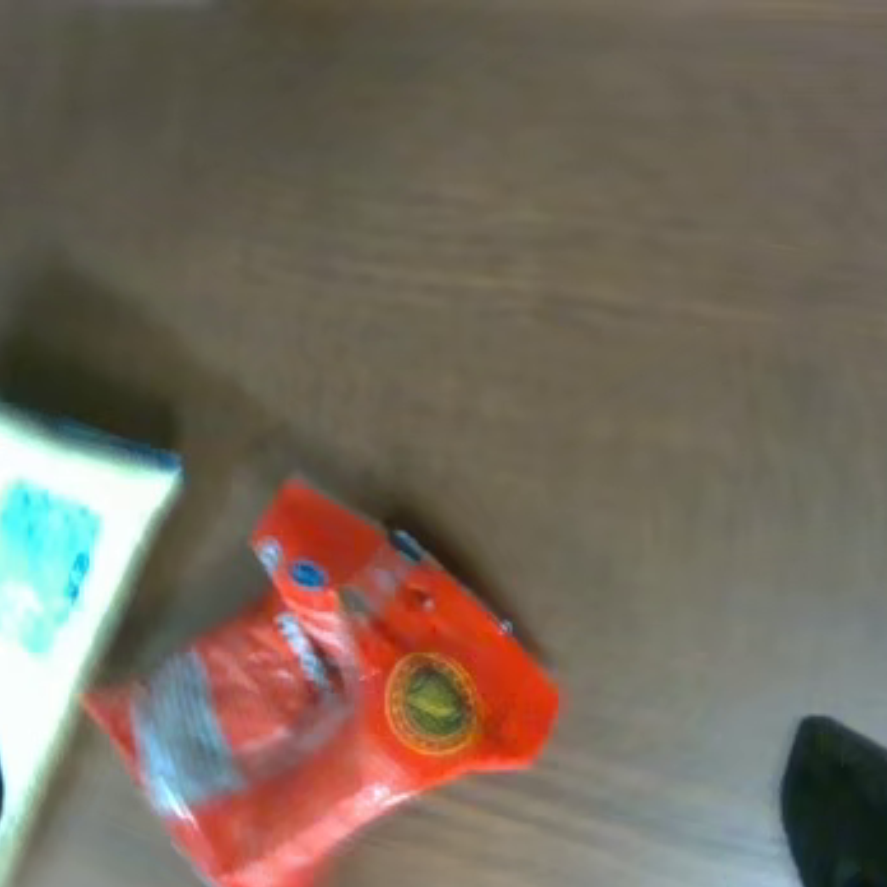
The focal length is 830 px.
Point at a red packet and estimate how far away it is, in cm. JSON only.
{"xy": [363, 692], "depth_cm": 24.2}
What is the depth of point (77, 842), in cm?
31.6
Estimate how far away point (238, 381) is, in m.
0.303
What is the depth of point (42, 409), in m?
0.324
